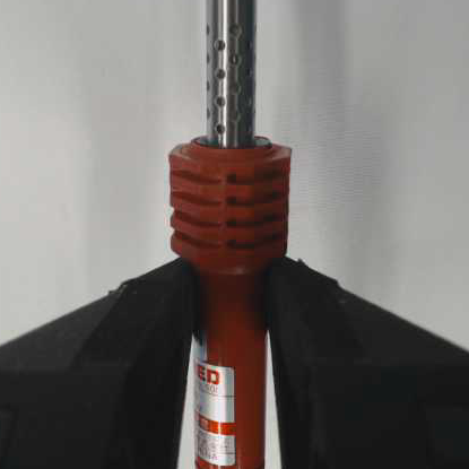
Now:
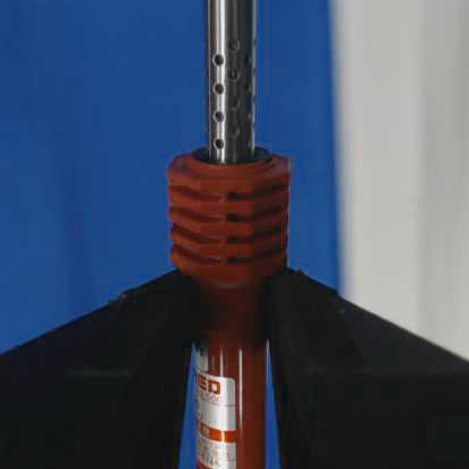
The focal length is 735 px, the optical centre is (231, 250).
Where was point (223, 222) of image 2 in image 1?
moved
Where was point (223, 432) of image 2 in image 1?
moved
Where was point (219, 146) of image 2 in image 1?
moved
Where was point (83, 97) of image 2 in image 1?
out of view
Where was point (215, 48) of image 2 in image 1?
moved
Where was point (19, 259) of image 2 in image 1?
out of view
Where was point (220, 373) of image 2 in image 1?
moved
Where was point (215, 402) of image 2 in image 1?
moved
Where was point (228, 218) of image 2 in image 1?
moved
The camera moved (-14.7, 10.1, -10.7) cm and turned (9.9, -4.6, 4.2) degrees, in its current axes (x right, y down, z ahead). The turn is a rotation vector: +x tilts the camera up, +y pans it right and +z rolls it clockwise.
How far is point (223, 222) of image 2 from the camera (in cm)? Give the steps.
Same point in image 1: it moved, so can't triangulate
Depth: about 14.2 cm
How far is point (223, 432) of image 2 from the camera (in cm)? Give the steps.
Same point in image 1: it moved, so can't triangulate
Depth: about 15.8 cm
